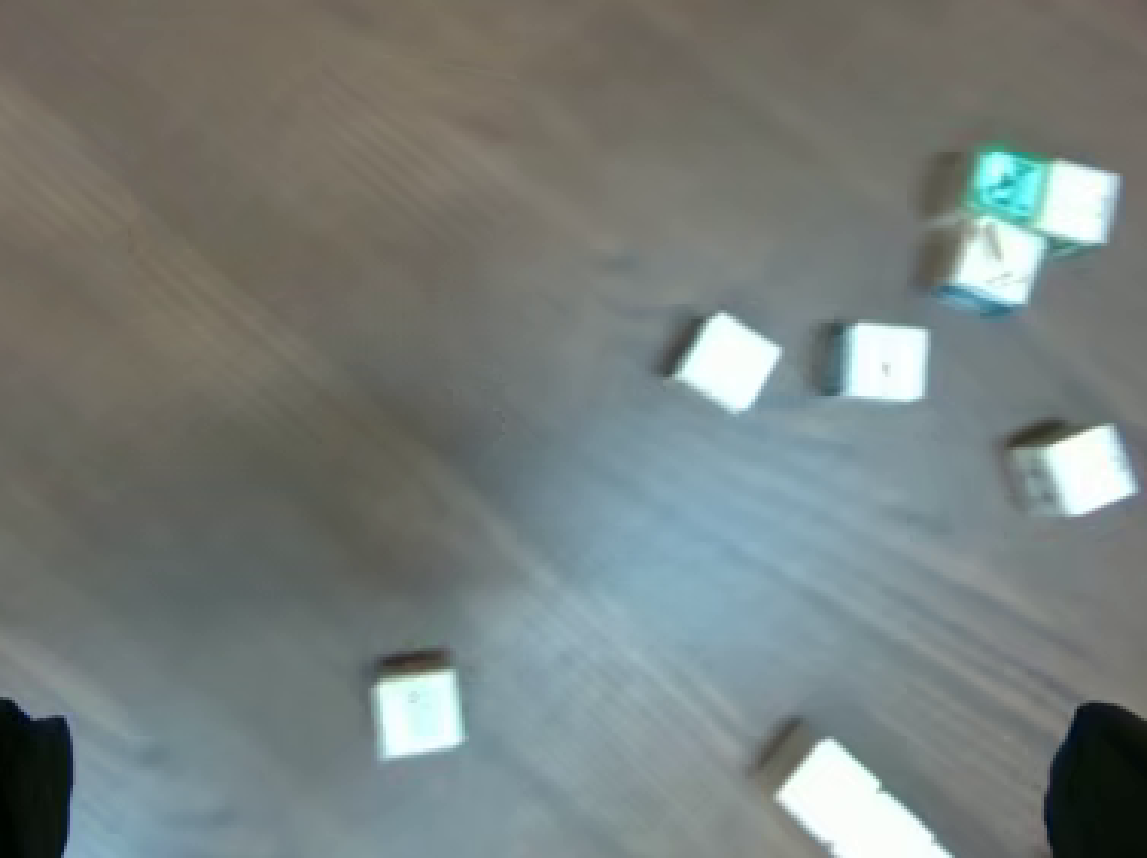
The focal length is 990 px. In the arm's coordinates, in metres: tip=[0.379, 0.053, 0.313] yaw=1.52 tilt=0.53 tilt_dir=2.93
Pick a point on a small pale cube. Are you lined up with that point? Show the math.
Small pale cube: at (731, 360)
Where the gripper would land: (441, 545)
Offset right in the image ≈ 0.114 m
Offset up in the image ≈ 0.077 m
Image right, in the arm's axes = (cos(yaw), sin(yaw)) = (cos(1.52), sin(1.52)) = (0.051, 0.999)
Image up, in the arm's axes = (-sin(yaw), cos(yaw)) = (-0.999, 0.051)
Move = offset right · image right + offset up · image up = 0.114 · (0.051, 0.999) + 0.077 · (-0.999, 0.051) = (-0.071, 0.118) m
New position = tip + move = (0.379, 0.053) + (-0.071, 0.118) = (0.308, 0.171) m
Distance to move = √((-0.071)² + 0.118²) = 0.138 m
Lined up (within 0.02 m)? 0.138 ≥ 0.02, so no
